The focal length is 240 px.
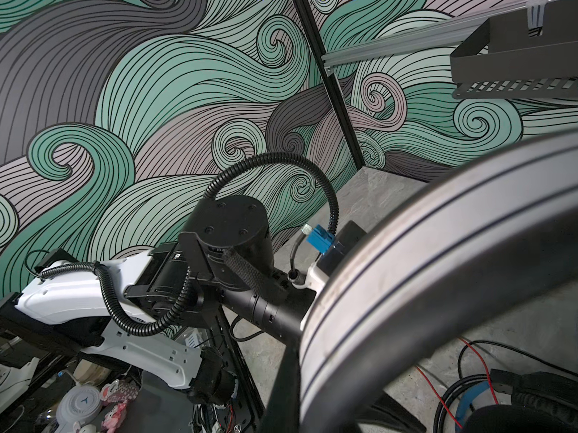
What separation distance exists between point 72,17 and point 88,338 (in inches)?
22.61

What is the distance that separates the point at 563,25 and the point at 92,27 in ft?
2.708

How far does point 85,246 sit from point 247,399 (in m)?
0.535

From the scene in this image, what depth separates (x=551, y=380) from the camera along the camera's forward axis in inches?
11.36

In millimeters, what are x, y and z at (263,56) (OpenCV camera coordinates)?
(-69, -433, 704)

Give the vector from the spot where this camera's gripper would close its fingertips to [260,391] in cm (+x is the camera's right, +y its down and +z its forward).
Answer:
(-6.8, 32.7, 47.7)

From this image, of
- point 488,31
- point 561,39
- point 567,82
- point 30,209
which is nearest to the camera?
point 567,82

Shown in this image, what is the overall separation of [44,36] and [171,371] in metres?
0.651

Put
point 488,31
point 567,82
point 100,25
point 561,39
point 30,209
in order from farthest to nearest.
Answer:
point 30,209 > point 100,25 > point 488,31 > point 561,39 > point 567,82

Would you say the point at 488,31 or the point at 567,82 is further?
the point at 488,31

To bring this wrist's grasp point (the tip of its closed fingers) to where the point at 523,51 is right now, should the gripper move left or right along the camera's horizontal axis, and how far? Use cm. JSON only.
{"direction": "right", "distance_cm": 27.3}

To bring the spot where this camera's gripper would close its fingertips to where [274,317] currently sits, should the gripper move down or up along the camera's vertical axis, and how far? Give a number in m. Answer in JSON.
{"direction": "down", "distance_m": 0.038}

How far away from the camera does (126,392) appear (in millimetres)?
737

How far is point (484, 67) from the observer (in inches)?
12.27

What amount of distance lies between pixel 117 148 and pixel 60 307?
428 millimetres

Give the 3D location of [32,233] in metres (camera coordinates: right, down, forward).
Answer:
(-0.578, 0.035, 0.601)

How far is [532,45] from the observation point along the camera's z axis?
1.113 ft

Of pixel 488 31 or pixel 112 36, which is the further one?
pixel 112 36

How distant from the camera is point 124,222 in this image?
68.0 centimetres

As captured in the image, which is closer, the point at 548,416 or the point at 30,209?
the point at 548,416

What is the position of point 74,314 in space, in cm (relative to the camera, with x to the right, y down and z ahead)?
(-25.2, 10.9, 31.1)

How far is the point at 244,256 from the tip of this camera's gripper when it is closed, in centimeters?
11.2

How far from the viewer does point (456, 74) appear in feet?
1.146

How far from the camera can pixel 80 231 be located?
2.106 ft

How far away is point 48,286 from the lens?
315mm

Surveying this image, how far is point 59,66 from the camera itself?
0.533 metres

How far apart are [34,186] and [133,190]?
175 mm
